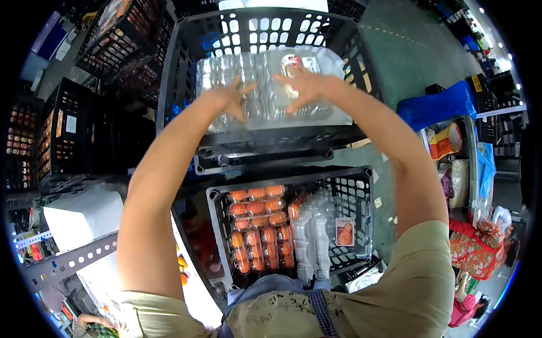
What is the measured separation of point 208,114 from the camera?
0.24 metres

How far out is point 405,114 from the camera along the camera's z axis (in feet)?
3.74

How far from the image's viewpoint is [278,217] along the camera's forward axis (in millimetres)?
494

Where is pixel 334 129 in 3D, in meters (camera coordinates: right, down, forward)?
(0.118, -0.069, 0.291)

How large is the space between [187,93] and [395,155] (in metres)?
0.46

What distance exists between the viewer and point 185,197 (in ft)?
3.16

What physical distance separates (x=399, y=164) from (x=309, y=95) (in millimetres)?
231

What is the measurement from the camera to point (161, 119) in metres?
0.27

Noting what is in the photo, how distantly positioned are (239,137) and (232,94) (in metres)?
0.10

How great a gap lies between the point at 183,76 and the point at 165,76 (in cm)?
8.8

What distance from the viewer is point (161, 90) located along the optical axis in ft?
0.89

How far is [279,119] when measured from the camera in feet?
1.43

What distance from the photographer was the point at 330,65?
0.43m

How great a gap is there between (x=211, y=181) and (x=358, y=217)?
3.350 ft

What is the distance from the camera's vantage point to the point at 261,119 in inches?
17.29

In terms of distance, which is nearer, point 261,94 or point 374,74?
point 374,74

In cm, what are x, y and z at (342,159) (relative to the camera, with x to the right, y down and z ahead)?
(65.4, -6.9, 144.3)

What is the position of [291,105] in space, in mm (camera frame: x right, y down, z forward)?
(56, -149, 394)

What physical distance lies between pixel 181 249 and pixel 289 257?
1.102ft
